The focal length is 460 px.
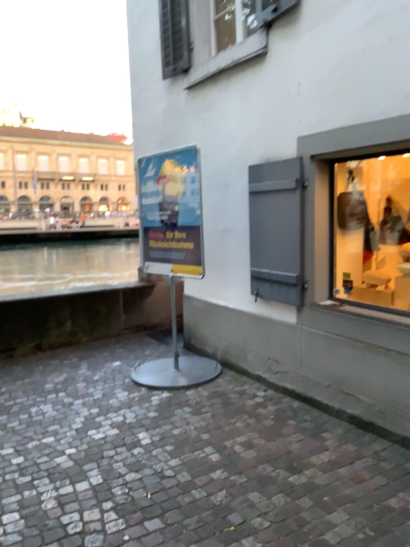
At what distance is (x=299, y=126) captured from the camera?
3.66 metres

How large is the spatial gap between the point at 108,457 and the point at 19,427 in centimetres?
103

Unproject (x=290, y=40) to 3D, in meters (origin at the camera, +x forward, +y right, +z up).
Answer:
(3.68, 0.70, 1.83)

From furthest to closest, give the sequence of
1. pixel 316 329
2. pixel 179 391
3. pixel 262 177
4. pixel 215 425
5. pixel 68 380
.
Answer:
pixel 68 380
pixel 179 391
pixel 262 177
pixel 316 329
pixel 215 425

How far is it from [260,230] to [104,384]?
2.15 metres

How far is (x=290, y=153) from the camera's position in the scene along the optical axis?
377 cm

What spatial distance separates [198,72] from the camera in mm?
4840

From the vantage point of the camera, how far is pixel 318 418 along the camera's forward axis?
3553mm

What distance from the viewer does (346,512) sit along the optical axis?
2377mm

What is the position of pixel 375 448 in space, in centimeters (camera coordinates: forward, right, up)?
(306, 115, -121)

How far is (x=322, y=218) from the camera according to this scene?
3719mm

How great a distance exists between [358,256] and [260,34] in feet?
6.96

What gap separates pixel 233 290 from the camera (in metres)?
4.73

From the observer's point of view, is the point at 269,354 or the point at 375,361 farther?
the point at 269,354

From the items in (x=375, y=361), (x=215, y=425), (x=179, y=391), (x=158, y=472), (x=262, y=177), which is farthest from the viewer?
(x=179, y=391)

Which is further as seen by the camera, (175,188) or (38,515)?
(175,188)

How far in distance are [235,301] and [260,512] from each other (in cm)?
248

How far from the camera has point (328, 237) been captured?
12.4 ft

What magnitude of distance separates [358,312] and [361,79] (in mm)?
1636

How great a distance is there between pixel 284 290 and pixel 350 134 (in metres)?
1.39

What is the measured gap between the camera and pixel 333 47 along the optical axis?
10.9 ft

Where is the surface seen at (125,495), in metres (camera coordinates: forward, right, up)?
(2.58, -0.44, -1.29)

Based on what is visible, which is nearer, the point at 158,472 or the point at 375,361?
the point at 158,472
